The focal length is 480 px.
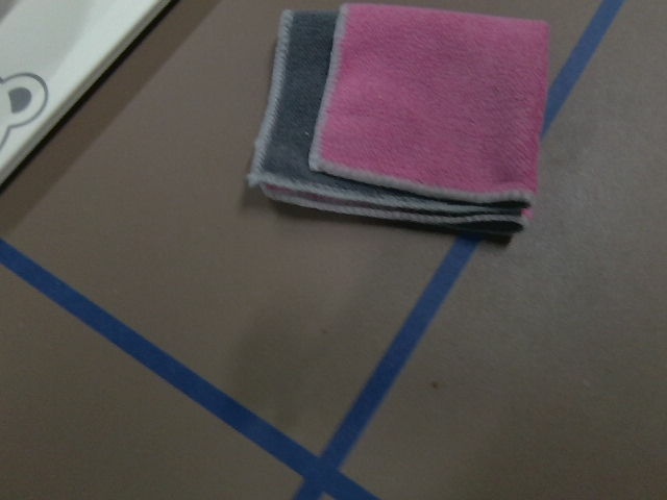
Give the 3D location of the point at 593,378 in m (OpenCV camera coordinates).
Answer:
(0.109, 0.055, 0.202)

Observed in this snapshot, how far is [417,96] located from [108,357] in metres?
0.190

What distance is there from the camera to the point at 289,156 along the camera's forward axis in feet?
0.754

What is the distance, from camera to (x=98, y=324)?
0.227 m

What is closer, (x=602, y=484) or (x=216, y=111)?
(x=602, y=484)

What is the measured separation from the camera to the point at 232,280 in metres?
0.228

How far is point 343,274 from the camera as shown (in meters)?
0.224

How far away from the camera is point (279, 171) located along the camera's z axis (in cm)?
22.7

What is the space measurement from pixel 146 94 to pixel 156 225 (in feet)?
0.263

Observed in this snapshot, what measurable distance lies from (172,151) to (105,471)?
0.506ft

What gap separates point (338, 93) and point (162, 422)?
0.172m

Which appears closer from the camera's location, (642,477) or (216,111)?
(642,477)

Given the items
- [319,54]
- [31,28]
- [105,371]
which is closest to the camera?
[105,371]

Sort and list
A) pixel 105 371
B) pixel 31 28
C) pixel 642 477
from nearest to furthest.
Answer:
pixel 642 477
pixel 105 371
pixel 31 28

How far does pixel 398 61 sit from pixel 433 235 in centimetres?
8.7

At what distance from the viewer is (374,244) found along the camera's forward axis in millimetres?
228

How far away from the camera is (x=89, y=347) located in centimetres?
22.4

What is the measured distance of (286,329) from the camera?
8.61 inches

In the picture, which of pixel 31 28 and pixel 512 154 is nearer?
pixel 512 154

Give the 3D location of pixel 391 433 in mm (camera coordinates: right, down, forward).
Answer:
(24, 78, 202)

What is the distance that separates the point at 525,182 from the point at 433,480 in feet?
0.436

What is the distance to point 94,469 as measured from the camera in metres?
0.207

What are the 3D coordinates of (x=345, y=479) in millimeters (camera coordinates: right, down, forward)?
(5, 96, 198)
